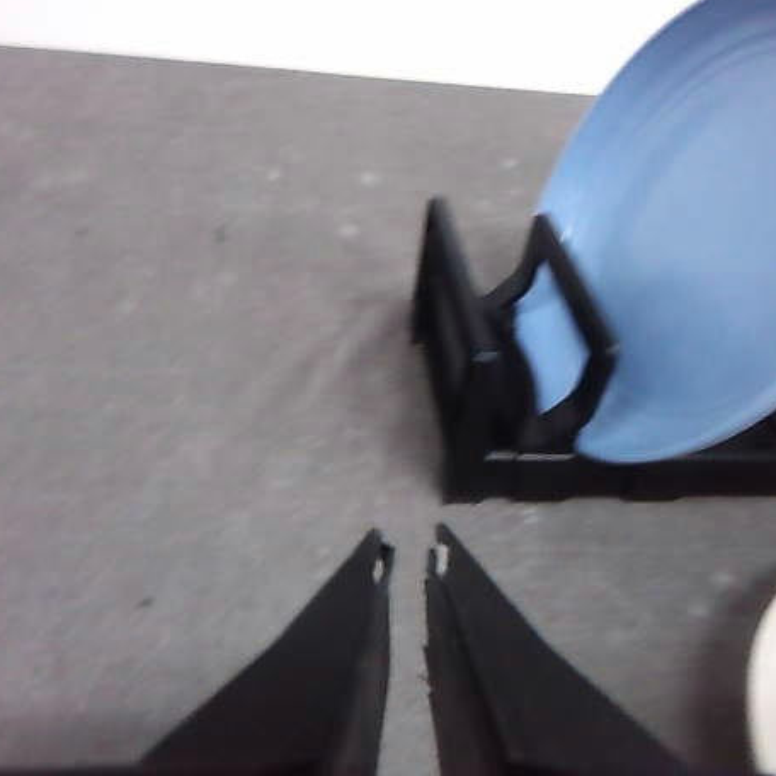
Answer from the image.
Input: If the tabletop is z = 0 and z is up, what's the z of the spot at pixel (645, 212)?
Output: 8.2 cm.
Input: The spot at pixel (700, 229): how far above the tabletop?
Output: 9.5 cm.
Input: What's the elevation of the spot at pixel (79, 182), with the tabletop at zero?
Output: 0.0 cm.
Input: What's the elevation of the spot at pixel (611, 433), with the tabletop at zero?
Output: 2.9 cm.
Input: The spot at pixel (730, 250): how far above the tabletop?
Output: 9.9 cm.
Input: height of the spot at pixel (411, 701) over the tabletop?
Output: 0.0 cm.
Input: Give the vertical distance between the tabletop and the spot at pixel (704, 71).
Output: 14.3 cm.
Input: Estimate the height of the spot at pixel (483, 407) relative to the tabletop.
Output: 5.3 cm.
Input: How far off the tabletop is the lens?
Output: 24.5 cm.
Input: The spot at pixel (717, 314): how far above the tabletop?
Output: 8.0 cm.
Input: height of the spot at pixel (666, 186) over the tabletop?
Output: 9.6 cm.
